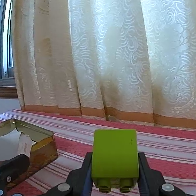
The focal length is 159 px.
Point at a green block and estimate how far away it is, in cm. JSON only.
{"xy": [114, 157], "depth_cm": 10.4}
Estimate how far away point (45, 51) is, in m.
0.507
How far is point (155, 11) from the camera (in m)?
0.371
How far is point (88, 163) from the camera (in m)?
0.103
